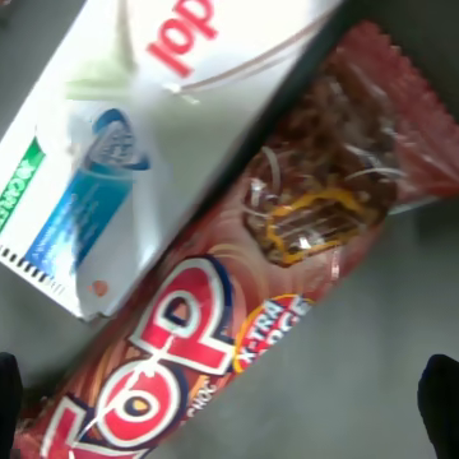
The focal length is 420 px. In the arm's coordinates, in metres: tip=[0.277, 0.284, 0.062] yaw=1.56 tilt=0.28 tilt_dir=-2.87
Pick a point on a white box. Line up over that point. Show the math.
White box: pixel (137, 128)
Going straight down, the gripper lands at: (220, 337)
Offset right in the picture ≈ -0.024 m
Offset up in the picture ≈ 0.057 m
Picture right, in the arm's axes = (cos(yaw), sin(yaw)) = (cos(1.56), sin(1.56)) = (0.011, 1.000)
Picture up, in the arm's axes = (-sin(yaw), cos(yaw)) = (-1.000, 0.011)
Move = offset right * picture right + offset up * picture up = -0.024 * (0.011, 1.000) + 0.057 * (-1.000, 0.011) = (-0.057, -0.023) m
Target = tip + move = (0.277, 0.284) + (-0.057, -0.023) = (0.220, 0.261) m
Length of the move = sqrt((-0.057)^2 + (-0.023)^2) = 0.061 m
Lined up already (within 0.02 m)? 0.061 >= 0.02, so no
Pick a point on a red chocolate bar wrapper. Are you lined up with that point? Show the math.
Red chocolate bar wrapper: pixel (302, 242)
Going straight down, the gripper lands at: (220, 337)
Offset right in the picture ≈ 0.022 m
Offset up in the picture ≈ 0.026 m
Picture right, in the arm's axes = (cos(yaw), sin(yaw)) = (cos(1.56), sin(1.56)) = (0.011, 1.000)
Picture up, in the arm's axes = (-sin(yaw), cos(yaw)) = (-1.000, 0.011)
Move = offset right * picture right + offset up * picture up = 0.022 * (0.011, 1.000) + 0.026 * (-1.000, 0.011) = (-0.026, 0.022) m
Target = tip + move = (0.277, 0.284) + (-0.026, 0.022) = (0.251, 0.306) m
Length of the move = sqrt((-0.026)^2 + 0.022^2) = 0.034 m
Lined up (within 0.02 m)? 0.034 >= 0.02, so no
